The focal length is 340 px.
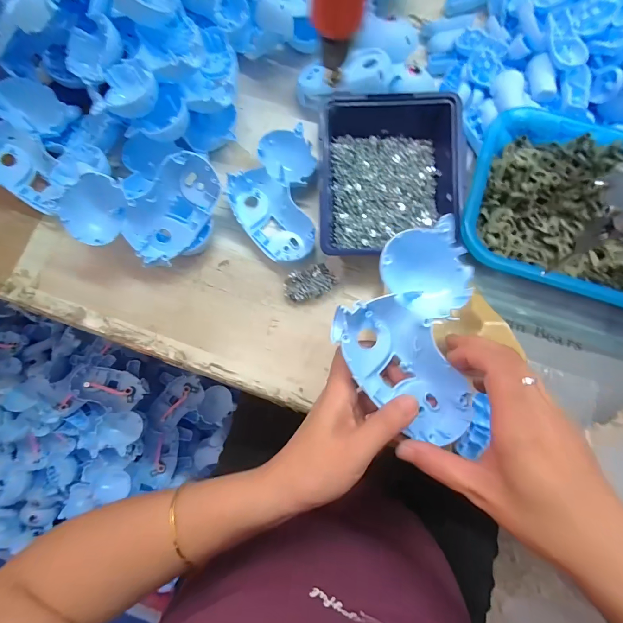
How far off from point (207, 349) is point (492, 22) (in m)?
0.540

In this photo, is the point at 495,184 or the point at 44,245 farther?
the point at 44,245

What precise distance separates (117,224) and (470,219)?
1.193 feet

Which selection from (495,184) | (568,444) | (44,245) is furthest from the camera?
(44,245)

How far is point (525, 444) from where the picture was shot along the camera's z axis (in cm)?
19.6

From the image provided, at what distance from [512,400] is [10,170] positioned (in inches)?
22.00

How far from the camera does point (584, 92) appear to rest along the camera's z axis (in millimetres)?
361

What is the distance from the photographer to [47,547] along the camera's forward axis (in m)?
0.249

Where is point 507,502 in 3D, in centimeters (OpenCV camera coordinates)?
(11.9, 11.6, 20.4)

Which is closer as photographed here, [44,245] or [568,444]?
[568,444]

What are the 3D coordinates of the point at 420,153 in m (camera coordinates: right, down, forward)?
(0.123, -0.179, 0.380)

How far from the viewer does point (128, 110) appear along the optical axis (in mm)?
339

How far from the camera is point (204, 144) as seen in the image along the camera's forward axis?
0.407m

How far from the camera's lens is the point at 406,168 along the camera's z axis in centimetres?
38.0

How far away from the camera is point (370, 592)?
241 millimetres

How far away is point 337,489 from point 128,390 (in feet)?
1.710

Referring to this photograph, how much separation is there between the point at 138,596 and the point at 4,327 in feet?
3.015

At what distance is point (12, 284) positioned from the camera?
396mm

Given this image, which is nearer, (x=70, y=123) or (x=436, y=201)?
(x=436, y=201)

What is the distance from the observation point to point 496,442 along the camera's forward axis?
205 millimetres

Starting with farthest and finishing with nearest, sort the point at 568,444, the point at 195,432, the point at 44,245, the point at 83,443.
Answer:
the point at 195,432, the point at 83,443, the point at 44,245, the point at 568,444

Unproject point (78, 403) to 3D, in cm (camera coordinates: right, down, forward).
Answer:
(-43.2, 17.0, 62.3)

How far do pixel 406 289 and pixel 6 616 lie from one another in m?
0.349
